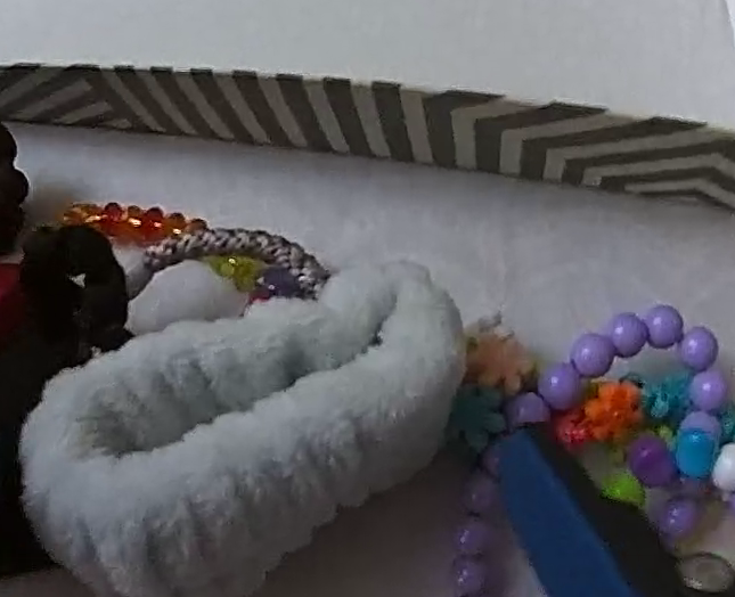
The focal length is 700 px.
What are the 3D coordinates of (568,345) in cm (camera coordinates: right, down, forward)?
(4.7, 1.1, 15.9)

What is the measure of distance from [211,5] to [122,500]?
16.9 centimetres

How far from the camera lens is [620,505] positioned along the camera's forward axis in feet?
0.303

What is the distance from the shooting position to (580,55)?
0.183 metres

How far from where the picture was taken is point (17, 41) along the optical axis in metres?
0.219

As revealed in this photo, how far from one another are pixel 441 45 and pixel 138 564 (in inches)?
6.19

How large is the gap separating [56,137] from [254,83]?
86mm

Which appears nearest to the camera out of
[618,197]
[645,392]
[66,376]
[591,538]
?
[591,538]

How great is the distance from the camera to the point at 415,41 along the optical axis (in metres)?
0.192

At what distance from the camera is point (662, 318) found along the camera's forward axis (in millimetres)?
139

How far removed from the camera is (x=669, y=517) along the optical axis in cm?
13.4

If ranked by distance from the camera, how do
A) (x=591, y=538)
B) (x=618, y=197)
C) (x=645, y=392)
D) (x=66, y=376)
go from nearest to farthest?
1. (x=591, y=538)
2. (x=66, y=376)
3. (x=645, y=392)
4. (x=618, y=197)

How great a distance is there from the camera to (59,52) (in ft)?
0.699

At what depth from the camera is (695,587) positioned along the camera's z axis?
0.246 feet

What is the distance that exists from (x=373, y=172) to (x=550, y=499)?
10.5cm

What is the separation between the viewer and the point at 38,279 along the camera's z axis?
0.464 ft

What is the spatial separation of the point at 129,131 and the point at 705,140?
0.157m

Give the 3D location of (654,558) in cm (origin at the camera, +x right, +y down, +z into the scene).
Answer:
(3.8, 3.4, 8.1)

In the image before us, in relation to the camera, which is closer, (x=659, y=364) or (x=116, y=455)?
(x=116, y=455)

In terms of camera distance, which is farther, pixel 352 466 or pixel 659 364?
pixel 659 364

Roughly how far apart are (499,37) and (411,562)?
141mm

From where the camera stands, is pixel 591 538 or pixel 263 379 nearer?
pixel 591 538

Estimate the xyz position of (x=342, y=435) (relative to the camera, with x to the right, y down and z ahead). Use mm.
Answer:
(-4, 21, 108)
